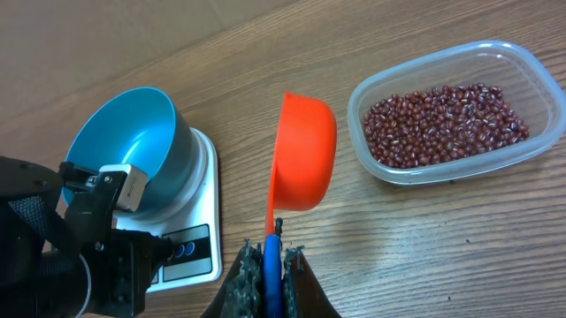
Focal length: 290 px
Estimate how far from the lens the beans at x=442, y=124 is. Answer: About 0.265 metres.
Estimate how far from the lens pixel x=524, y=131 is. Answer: About 0.248 metres.
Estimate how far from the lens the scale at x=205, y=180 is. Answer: About 0.363 metres.
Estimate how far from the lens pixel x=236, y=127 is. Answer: About 0.417 metres.
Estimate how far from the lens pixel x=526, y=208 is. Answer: About 0.254 metres.
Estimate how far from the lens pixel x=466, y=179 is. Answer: About 0.282 metres.
